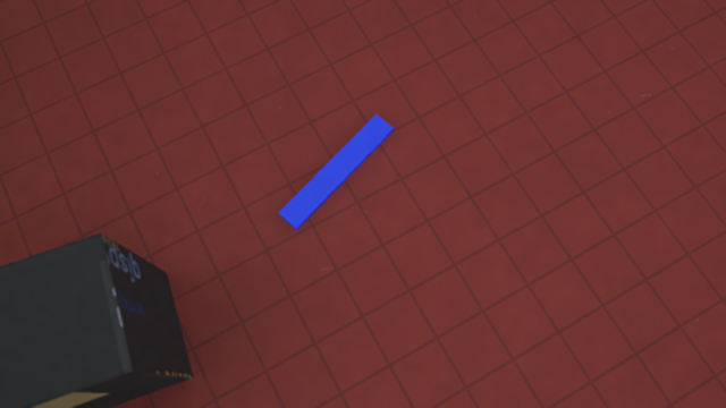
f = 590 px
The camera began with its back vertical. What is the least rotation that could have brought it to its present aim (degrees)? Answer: 72°.
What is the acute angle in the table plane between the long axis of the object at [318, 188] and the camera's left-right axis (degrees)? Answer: 48°.
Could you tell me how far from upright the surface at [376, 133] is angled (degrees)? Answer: 90°.
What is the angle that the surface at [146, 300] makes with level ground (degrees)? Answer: 90°.
